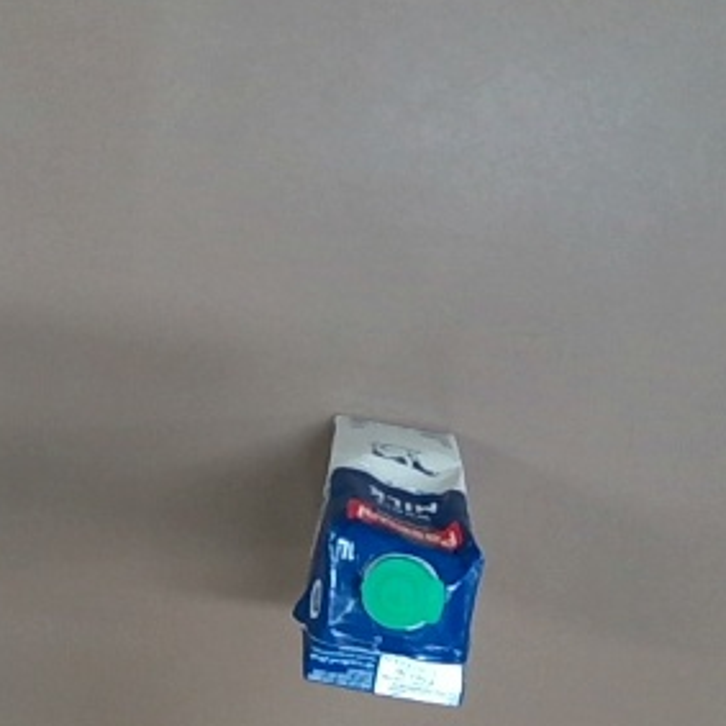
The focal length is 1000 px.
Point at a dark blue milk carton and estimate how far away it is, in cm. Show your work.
Position in the image: (386, 609)
Endpoints: (316, 547), (481, 575)
Span in pixels = √((481 - 316)² + (575 - 547)²) = 167 px
Real span ≈ 7.4 cm
Depth = focal length · real span / span in pixels = 1000 · 7.4 / 167 = 44.3 cm
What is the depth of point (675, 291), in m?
0.594
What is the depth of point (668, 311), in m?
0.597
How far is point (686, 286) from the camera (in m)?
0.593
